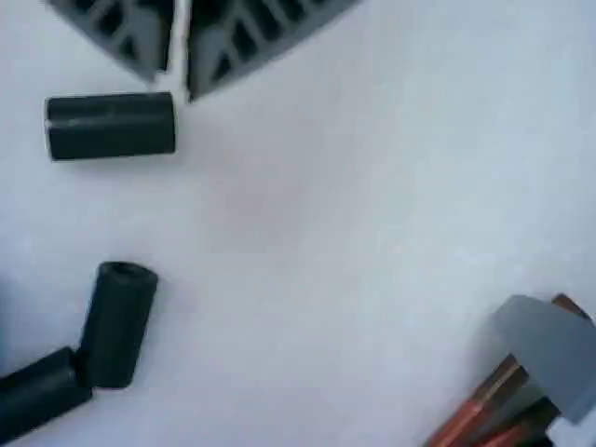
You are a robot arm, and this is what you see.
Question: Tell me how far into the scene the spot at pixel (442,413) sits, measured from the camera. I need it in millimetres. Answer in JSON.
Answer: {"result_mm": 247}

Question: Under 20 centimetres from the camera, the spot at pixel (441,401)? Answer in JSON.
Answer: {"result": false}

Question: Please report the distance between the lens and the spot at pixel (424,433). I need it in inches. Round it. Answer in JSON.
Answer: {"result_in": 10}

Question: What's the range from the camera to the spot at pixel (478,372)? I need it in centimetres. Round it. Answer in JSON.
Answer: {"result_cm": 25}

